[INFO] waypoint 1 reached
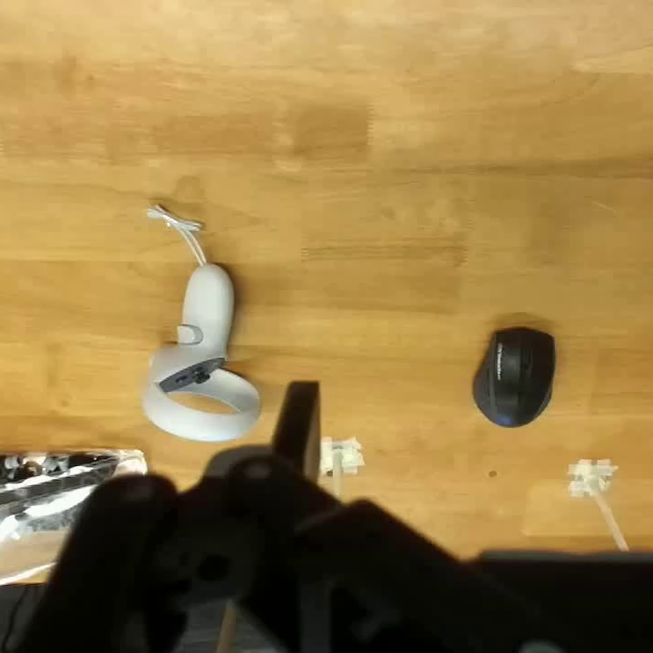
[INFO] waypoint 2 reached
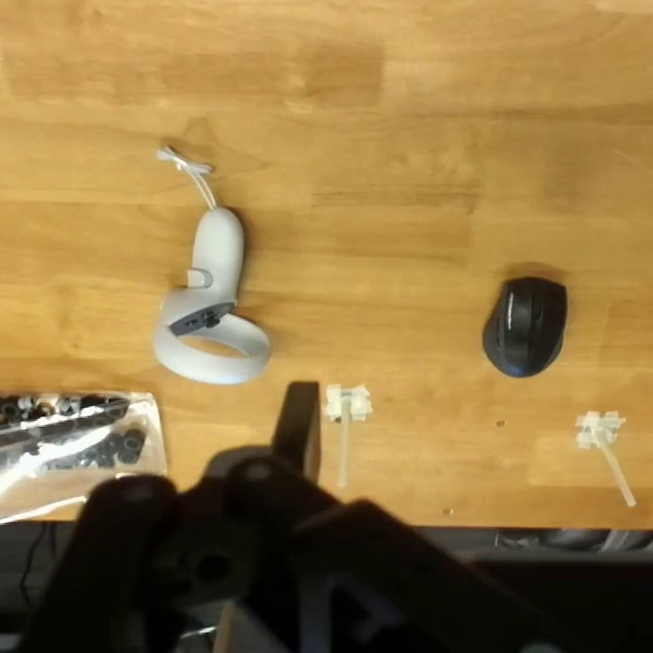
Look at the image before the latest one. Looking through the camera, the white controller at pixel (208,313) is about 53.6 centimetres away.
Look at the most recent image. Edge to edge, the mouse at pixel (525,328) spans 6.6 centimetres.
